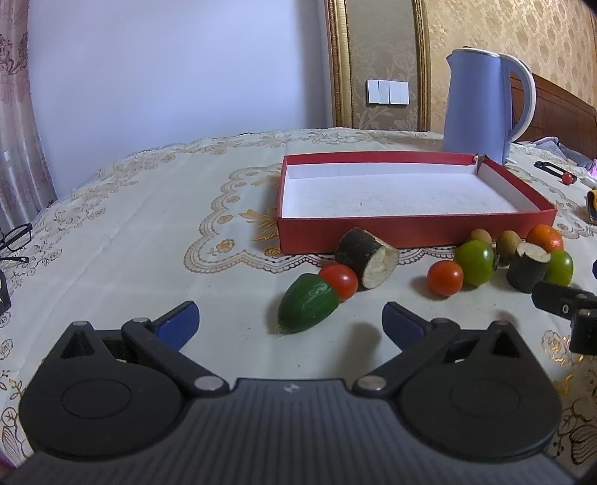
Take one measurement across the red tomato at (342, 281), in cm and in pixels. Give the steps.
Actual size ≈ 2.6 cm
Edge pixels: (328, 265), (353, 294)
Apparent size = sqrt((353 - 328)^2 + (294 - 265)^2) = 38 px
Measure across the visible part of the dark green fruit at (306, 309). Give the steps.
Actual size ≈ 2.7 cm
Edge pixels: (287, 290), (319, 322)
Apparent size = sqrt((319 - 287)^2 + (322 - 290)^2) = 45 px
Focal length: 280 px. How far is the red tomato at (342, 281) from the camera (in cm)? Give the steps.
Distance from the camera = focal length * actual size / apparent size = 280 * 2.6 / 38 = 19.2 cm
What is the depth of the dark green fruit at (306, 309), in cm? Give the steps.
Distance from the camera = focal length * actual size / apparent size = 280 * 2.7 / 45 = 16.8 cm
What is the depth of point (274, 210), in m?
0.312
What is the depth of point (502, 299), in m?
0.165
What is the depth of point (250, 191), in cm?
36.5
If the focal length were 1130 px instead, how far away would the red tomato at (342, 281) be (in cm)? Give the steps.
Distance from the camera = focal length * actual size / apparent size = 1130 * 2.6 / 38 = 77.3 cm
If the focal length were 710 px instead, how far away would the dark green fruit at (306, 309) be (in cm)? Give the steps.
Distance from the camera = focal length * actual size / apparent size = 710 * 2.7 / 45 = 42.6 cm
